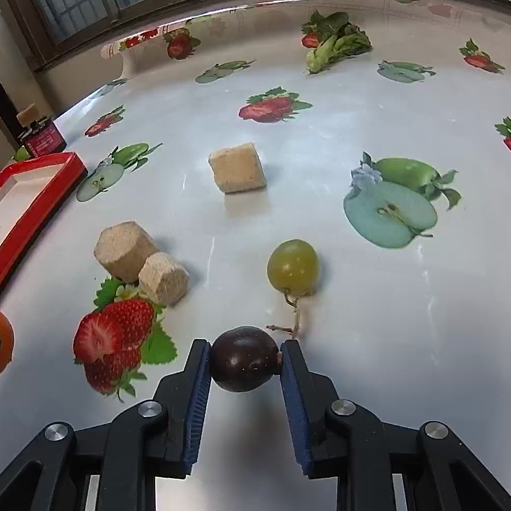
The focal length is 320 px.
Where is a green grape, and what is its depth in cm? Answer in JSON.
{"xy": [293, 268], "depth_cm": 14.8}
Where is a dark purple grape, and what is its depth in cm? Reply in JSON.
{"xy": [245, 360], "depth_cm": 11.1}
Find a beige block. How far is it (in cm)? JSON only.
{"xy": [125, 247], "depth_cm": 17.4}
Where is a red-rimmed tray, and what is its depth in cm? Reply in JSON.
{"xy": [3, 221], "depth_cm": 30.9}
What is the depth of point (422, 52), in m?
0.334
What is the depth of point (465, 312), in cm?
12.9
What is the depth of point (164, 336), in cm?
16.4
